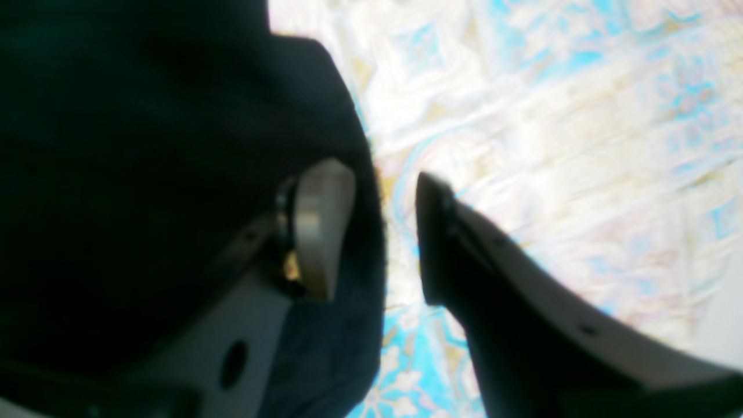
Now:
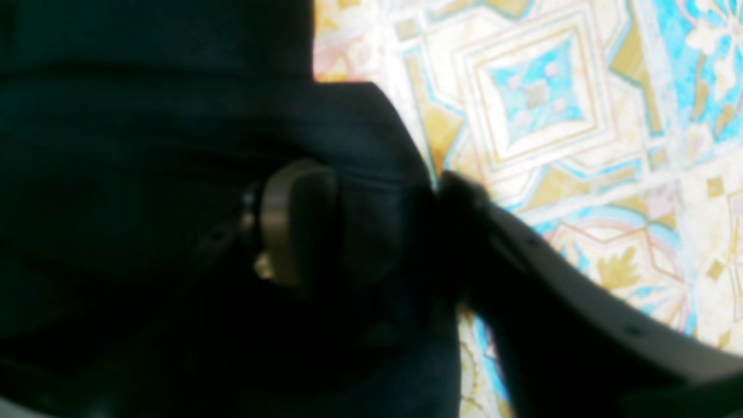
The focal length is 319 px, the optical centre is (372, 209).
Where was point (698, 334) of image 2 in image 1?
[526, 209]
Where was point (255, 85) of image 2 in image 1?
[230, 34]
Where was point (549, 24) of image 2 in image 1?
[424, 9]
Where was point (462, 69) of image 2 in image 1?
[372, 34]
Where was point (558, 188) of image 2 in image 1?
[436, 114]
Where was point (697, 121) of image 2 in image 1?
[513, 73]
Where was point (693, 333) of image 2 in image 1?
[523, 208]
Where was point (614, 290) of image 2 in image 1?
[475, 181]
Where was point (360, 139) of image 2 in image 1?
[306, 73]
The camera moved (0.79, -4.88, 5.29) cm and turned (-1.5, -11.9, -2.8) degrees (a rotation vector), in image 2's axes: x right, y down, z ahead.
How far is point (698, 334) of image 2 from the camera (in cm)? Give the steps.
In image 1: (526, 209)
Lens distortion: small
With the camera's turn undone = (526, 209) rotated by (1.5, 11.9, 2.8) degrees = (618, 210)
Shift in y = 210 - 334 = -124 px
Pixels from centre = 210 - 209 = 1 px
Depth = (focal length × move down - pixels from centre × move ahead) / shift = (319 × (-4.88) - 1 × 5.29) / (-124) = (-1556.72 - 5.29) / (-124) = -1562.01 / (-124) = 12.6 cm
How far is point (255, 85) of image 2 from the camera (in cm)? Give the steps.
In image 1: (230, 34)
Lens distortion: small
With the camera's turn undone = (230, 34) rotated by (1.5, 11.9, 2.8) degrees = (310, 30)
Shift in x = 310 - 255 = 55 px
Pixels from centre = 310 - 372 = -62 px
Depth = (focal length × move right - pixels from centre × move ahead) / shift = (319 × 0.79 - (-62) × 5.29) / 55 = (252.01 - (-327.98)) / 55 = 579.99 / 55 = 10.5 cm
